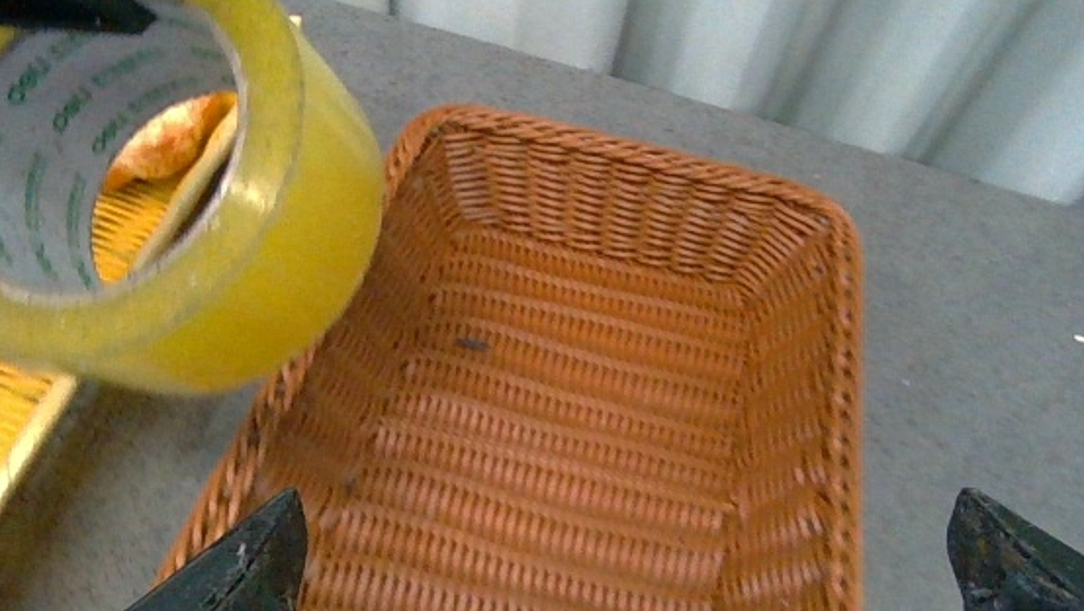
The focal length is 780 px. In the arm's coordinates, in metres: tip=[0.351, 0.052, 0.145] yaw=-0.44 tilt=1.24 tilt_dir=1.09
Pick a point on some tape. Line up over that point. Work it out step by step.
Tape: pixel (28, 114)
Spot straight below the gripper: below the image
Gap right in the image ≈ -0.144 m
Gap up in the image ≈ 0.129 m
Image right, in the arm's axes = (cos(yaw), sin(yaw)) = (cos(-0.44), sin(-0.44)) = (0.905, -0.426)
Image up, in the arm's axes = (-sin(yaw), cos(yaw)) = (0.426, 0.905)
Move = gap right × image right + gap up × image up = -0.144 × (0.905, -0.426) + 0.129 × (0.426, 0.905) = (-0.075, 0.178) m
Goal = tip + move = (0.351, 0.052) + (-0.075, 0.178) = (0.276, 0.230) m
Length of the move = √((-0.075)² + 0.178²) = 0.193 m
Lined up before the move (within 0.02 m)? 0.193 ≥ 0.02, so no
